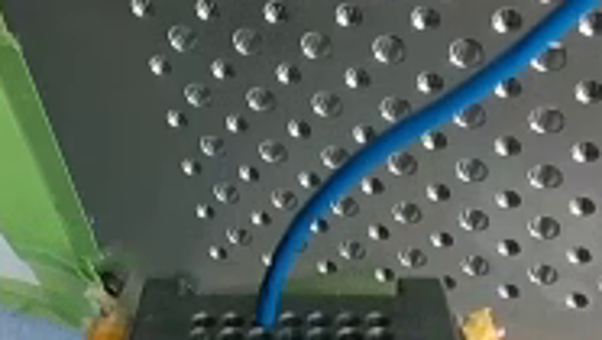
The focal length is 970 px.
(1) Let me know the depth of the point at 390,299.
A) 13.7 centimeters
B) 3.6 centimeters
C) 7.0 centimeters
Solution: A
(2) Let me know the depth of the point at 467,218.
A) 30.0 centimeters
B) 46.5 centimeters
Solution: A
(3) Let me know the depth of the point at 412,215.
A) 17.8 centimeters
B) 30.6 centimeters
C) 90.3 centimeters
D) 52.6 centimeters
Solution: B
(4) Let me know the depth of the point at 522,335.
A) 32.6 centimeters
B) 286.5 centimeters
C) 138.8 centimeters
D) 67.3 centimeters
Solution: A
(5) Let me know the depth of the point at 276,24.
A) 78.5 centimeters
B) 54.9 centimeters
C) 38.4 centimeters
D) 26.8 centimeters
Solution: D
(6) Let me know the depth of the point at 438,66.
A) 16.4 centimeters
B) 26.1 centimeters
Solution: B
